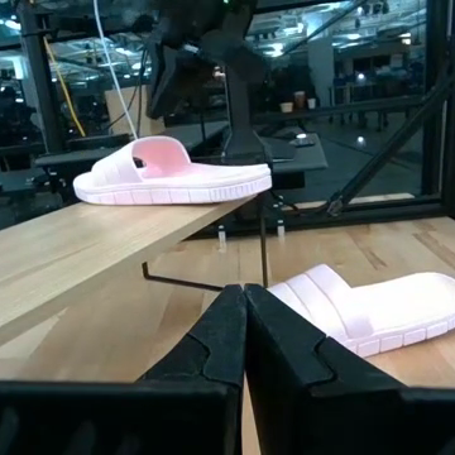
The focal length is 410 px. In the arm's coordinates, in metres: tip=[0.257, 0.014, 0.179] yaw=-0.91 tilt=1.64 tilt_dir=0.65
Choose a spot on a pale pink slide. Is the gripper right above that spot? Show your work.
Pale pink slide: pixel (172, 181)
Going straight down, the gripper lands: below the picture
Offset right in the picture ≈ -0.048 m
Offset up in the picture ≈ 0.342 m
Picture right, in the arm's axes = (cos(yaw), sin(yaw)) = (cos(-0.91), sin(-0.91)) = (0.614, -0.790)
Picture up, in the arm's axes = (-sin(yaw), cos(yaw)) = (0.790, 0.614)
Move = offset right · picture right + offset up · picture up = -0.048 · (0.614, -0.790) + 0.342 · (0.790, 0.614) = (0.241, 0.248) m
Goal = tip + move = (0.257, 0.014) + (0.241, 0.248) = (0.498, 0.262) m
Length of the move = √(0.241² + 0.248²) = 0.346 m
Lined up (within 0.02 m)? 0.346 ≥ 0.02, so no
